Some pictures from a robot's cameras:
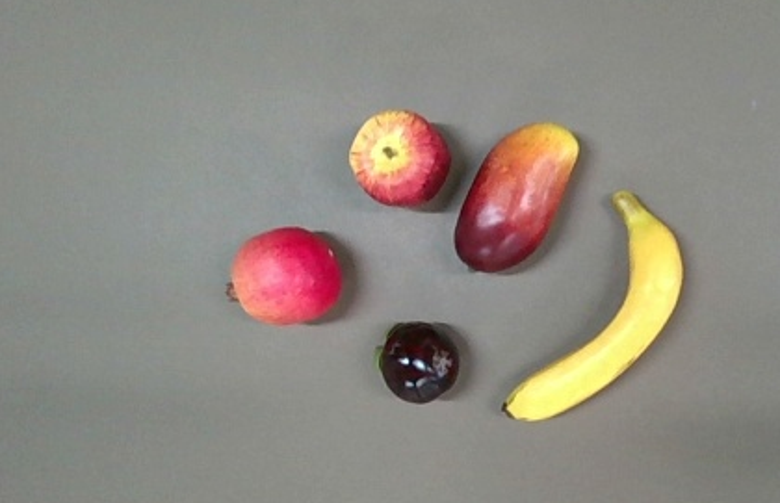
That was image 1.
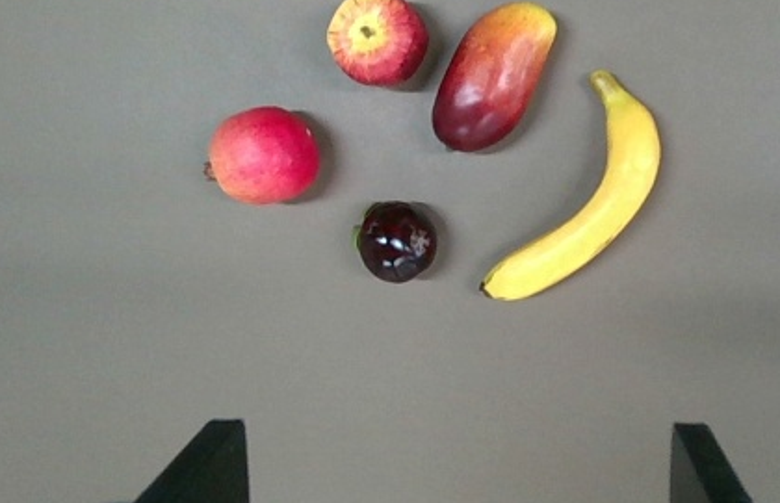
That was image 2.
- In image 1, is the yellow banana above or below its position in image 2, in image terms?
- below
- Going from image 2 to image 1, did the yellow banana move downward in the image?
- yes
